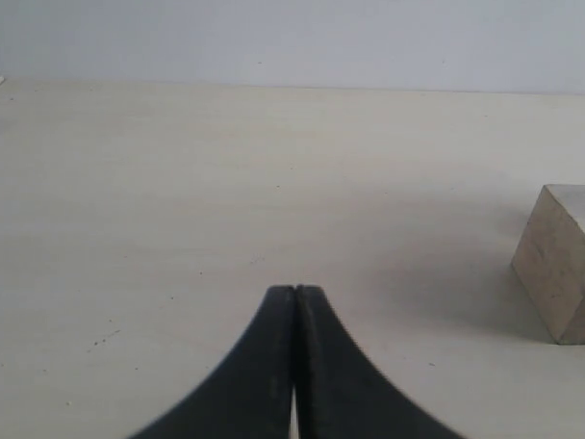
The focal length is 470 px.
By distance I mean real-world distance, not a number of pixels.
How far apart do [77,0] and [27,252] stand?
37.6 cm

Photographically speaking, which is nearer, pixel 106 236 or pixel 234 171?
pixel 106 236

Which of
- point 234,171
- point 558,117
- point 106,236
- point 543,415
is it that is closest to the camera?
point 543,415

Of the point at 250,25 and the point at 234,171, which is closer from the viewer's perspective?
the point at 234,171

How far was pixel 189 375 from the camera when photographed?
29.9 cm

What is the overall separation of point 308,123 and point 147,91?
23.1cm

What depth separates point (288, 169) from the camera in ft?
1.60

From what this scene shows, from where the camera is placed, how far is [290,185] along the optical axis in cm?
46.6

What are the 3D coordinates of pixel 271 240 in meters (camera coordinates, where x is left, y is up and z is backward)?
(0.017, -0.017, -0.400)

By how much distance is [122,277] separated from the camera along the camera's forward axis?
36.6 centimetres

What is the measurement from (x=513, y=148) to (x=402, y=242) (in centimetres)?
22.8

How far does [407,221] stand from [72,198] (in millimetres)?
307

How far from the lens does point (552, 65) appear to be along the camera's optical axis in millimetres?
636

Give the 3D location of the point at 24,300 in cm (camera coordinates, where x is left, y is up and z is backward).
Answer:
(19.2, -5.8, -34.8)

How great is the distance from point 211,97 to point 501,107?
1.260ft

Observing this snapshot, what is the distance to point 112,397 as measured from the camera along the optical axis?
0.29 m

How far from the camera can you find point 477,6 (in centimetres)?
59.0

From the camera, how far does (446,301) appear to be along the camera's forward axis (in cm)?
34.8

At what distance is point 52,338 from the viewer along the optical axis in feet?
1.06

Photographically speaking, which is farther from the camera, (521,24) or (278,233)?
(521,24)

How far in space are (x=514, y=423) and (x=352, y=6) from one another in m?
0.50

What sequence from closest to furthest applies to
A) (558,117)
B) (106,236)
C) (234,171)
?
(106,236) → (234,171) → (558,117)

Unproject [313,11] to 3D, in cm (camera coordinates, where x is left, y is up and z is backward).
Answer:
(-2.7, 26.8, -59.8)
